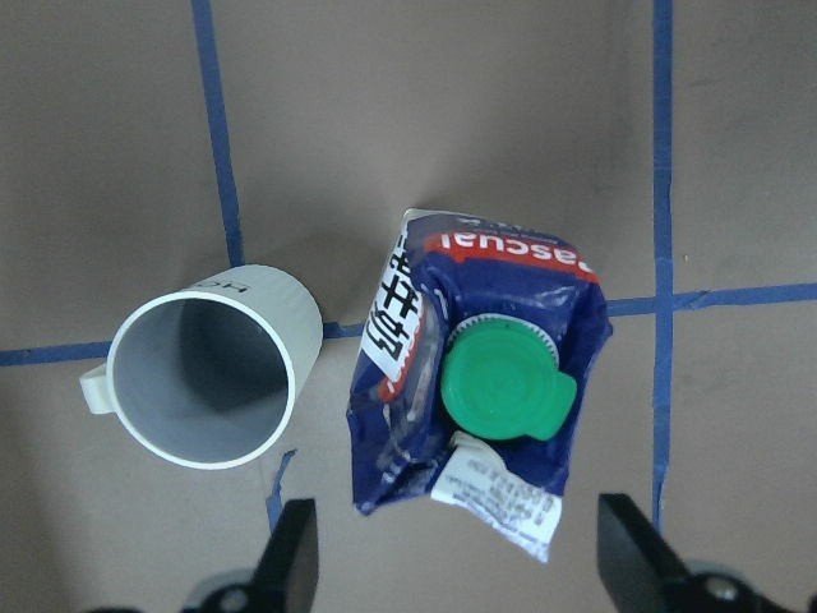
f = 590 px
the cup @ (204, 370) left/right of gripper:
left
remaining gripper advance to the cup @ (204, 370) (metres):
0.188
